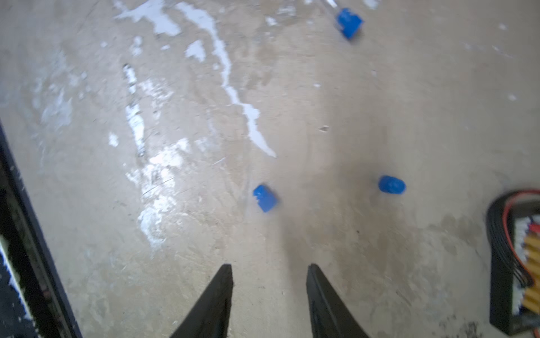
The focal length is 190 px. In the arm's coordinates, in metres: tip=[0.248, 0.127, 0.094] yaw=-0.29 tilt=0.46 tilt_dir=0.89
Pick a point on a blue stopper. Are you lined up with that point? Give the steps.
Blue stopper: pixel (267, 200)
Where the gripper would land: (253, 222)
Error right in the image ≈ 0.011 m
Error up in the image ≈ 0.022 m
Image right, in the arm's axes = (cos(yaw), sin(yaw)) = (cos(-0.29), sin(-0.29)) = (0.958, -0.286)
Image up, in the arm's axes = (-sin(yaw), cos(yaw)) = (0.286, 0.958)
Move = error right · image right + error up · image up = 0.011 · (0.958, -0.286) + 0.022 · (0.286, 0.958) = (0.017, 0.018) m
Goal = tip + move = (0.248, 0.127) + (0.017, 0.018) = (0.265, 0.145) m
Length of the move = √(0.017² + 0.018²) = 0.025 m
Lined up (within 0.02 m)? 0.025 ≥ 0.02, so no
